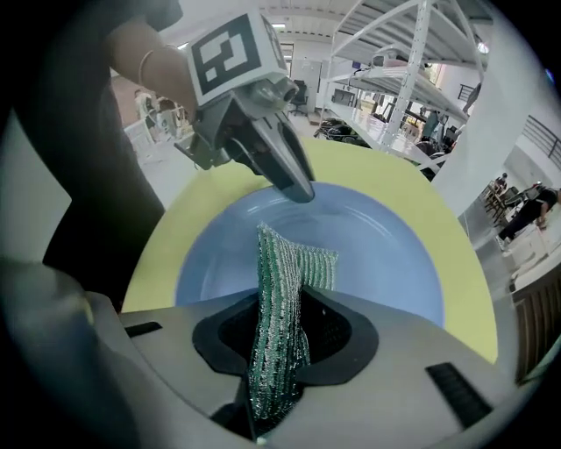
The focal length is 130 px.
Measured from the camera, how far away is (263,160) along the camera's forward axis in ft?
0.371

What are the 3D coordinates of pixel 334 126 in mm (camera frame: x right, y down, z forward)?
(694, -1364, 1567)

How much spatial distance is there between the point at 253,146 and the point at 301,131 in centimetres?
282.1

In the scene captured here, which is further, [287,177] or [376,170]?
[376,170]

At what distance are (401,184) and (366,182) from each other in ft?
0.356

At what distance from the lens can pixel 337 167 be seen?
0.280 m

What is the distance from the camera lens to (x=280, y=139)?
11.3cm

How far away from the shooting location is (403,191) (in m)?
0.244

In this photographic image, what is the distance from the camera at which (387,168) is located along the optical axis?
11.61 inches

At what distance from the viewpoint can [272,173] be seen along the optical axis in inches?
4.78

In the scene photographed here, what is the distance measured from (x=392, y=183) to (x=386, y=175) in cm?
3.0

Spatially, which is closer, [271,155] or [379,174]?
[271,155]

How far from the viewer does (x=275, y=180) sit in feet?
0.419

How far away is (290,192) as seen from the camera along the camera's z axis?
140mm

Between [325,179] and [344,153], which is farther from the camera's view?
[344,153]

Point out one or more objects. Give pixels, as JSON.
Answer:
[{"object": "green scrubber", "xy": [301, 264]}]

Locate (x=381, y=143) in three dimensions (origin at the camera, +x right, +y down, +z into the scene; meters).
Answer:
(0.498, -0.413, 0.533)

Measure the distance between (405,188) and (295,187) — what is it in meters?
0.308
